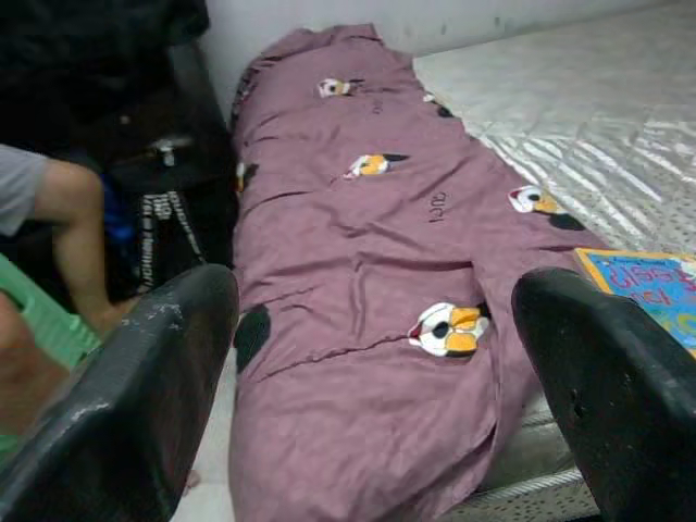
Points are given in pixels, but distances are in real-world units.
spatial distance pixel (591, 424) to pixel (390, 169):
79.0 cm
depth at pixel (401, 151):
89.2 cm
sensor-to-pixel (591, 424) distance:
7.1 cm
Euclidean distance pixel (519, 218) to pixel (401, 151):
32.2 cm
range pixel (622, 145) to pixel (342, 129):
57.1 cm
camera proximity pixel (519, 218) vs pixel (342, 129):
pixel (519, 218)
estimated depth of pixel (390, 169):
83.5 cm
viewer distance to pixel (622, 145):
81.2 cm
